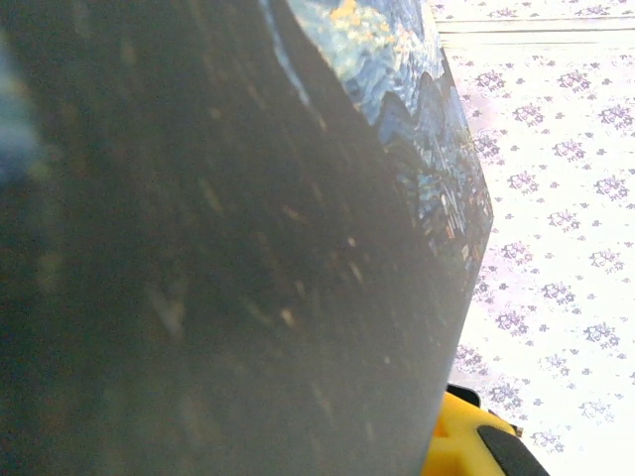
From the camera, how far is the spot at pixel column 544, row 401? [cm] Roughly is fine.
Roughly 55 centimeters.

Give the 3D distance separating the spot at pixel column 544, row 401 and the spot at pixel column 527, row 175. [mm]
About 339 millimeters.

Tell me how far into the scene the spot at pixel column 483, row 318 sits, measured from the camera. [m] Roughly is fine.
About 0.59 meters.

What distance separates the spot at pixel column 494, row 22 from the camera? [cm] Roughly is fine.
Depth: 66 centimeters.

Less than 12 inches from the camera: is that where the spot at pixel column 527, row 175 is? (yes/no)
no

